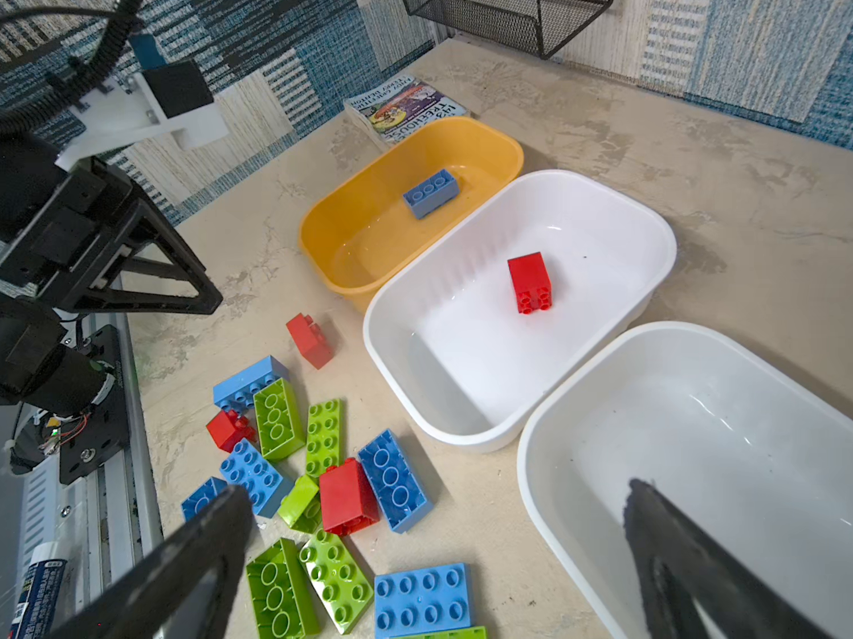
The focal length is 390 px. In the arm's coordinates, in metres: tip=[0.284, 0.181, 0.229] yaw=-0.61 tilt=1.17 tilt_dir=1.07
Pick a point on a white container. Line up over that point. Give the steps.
White container: at (472, 360)
Where the gripper would land: (513, 584)
Error right in the image ≈ -0.017 m
Error up in the image ≈ 0.157 m
Image right, in the arm's axes = (cos(yaw), sin(yaw)) = (cos(-0.61), sin(-0.61)) = (0.820, -0.573)
Image up, in the arm's axes = (-sin(yaw), cos(yaw)) = (0.573, 0.820)
Move = error right × image right + error up × image up = -0.017 × (0.820, -0.573) + 0.157 × (0.573, 0.820) = (0.076, 0.138) m
New position = tip + move = (0.284, 0.181) + (0.076, 0.138) = (0.360, 0.319) m
Length of the move = √(0.076² + 0.138²) = 0.158 m
Already lined up (within 0.02 m)? 0.158 ≥ 0.02, so no
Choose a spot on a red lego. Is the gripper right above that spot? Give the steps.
Red lego: at (350, 507)
Where the gripper would land: (513, 584)
Error right in the image ≈ -0.110 m
Error up in the image ≈ 0.044 m
Image right, in the arm's axes = (cos(yaw), sin(yaw)) = (cos(-0.61), sin(-0.61)) = (0.820, -0.573)
Image up, in the arm's axes = (-sin(yaw), cos(yaw)) = (0.573, 0.820)
Move = error right × image right + error up × image up = -0.110 × (0.820, -0.573) + 0.044 × (0.573, 0.820) = (-0.065, 0.099) m
New position = tip + move = (0.284, 0.181) + (-0.065, 0.099) = (0.219, 0.280) m
Length of the move = √((-0.065)² + 0.099²) = 0.118 m
Lined up (within 0.02 m)? 0.118 ≥ 0.02, so no
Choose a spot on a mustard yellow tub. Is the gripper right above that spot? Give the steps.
Mustard yellow tub: at (362, 234)
Where the gripper would land: (513, 584)
Error right in the image ≈ -0.145 m
Error up in the image ≈ 0.342 m
Image right, in the arm's axes = (cos(yaw), sin(yaw)) = (cos(-0.61), sin(-0.61)) = (0.820, -0.573)
Image up, in the arm's axes = (-sin(yaw), cos(yaw)) = (0.573, 0.820)
Move = error right × image right + error up × image up = -0.145 × (0.820, -0.573) + 0.342 × (0.573, 0.820) = (0.077, 0.364) m
New position = tip + move = (0.284, 0.181) + (0.077, 0.364) = (0.361, 0.545) m
Length of the move = √(0.077² + 0.364²) = 0.372 m
Lined up (within 0.02 m)? 0.372 ≥ 0.02, so no
